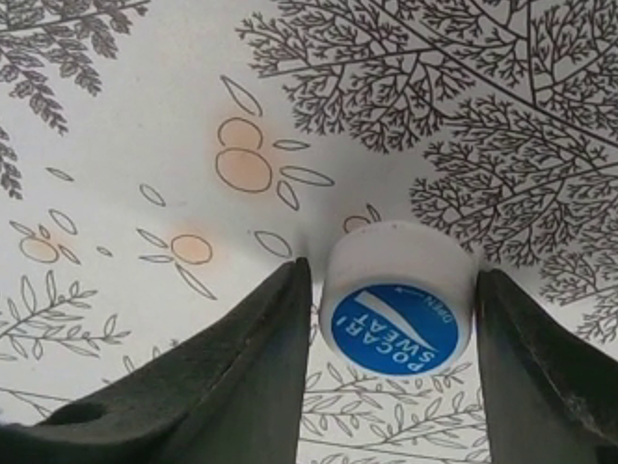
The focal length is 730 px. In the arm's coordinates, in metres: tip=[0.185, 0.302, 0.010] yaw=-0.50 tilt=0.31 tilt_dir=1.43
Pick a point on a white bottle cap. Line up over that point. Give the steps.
White bottle cap: at (399, 291)
Going straight down, the gripper lands at: (391, 281)
Offset right in the picture ≈ 0.003 m
Offset up in the picture ≈ 0.009 m
Picture right, in the arm's axes = (cos(yaw), sin(yaw)) = (cos(-0.50), sin(-0.50)) = (0.878, -0.479)
Picture up, in the arm's axes = (-sin(yaw), cos(yaw)) = (0.479, 0.878)
Move = offset right · picture right + offset up · picture up = 0.003 · (0.878, -0.479) + 0.009 · (0.479, 0.878) = (0.007, 0.006) m
Target = tip + move = (0.185, 0.302) + (0.007, 0.006) = (0.192, 0.308) m
Distance to move = √(0.007² + 0.006²) = 0.009 m
Already lined up (within 0.02 m)? 0.009 < 0.02, so yes
